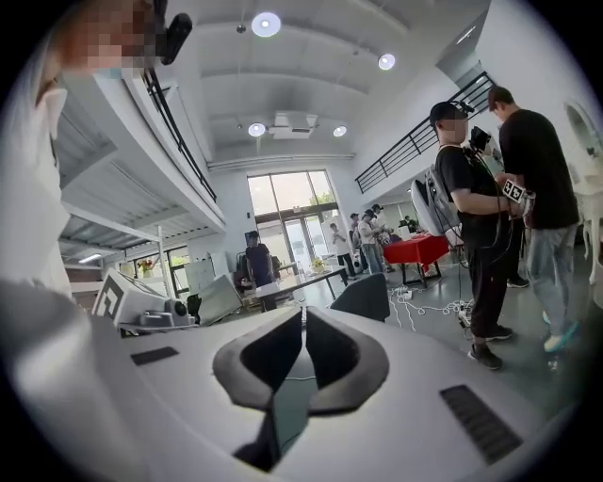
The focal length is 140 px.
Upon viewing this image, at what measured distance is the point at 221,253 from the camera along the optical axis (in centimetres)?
382.0

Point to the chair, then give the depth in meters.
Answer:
[363, 297], 0.818 meters

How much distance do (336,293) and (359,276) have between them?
1.064 metres

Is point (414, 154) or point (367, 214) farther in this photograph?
point (414, 154)

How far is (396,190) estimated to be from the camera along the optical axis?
16.494 ft

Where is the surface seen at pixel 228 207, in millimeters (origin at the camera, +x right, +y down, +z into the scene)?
(-2605, -991, 4499)

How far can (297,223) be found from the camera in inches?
214.88

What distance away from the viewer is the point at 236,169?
4.856 m

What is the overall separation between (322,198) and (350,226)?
5.525 feet

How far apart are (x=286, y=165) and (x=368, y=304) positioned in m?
5.932

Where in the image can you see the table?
[296,281]

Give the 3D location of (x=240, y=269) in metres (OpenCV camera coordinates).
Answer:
(-1.883, 1.000, 3.949)

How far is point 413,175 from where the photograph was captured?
3.734 m

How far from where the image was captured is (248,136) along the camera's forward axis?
4629 millimetres

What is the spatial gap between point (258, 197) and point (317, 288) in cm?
383.6

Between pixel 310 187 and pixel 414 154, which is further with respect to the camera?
pixel 310 187

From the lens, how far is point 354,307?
2.661 feet

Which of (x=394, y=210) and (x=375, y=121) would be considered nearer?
(x=375, y=121)

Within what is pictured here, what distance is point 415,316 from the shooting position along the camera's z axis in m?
1.227
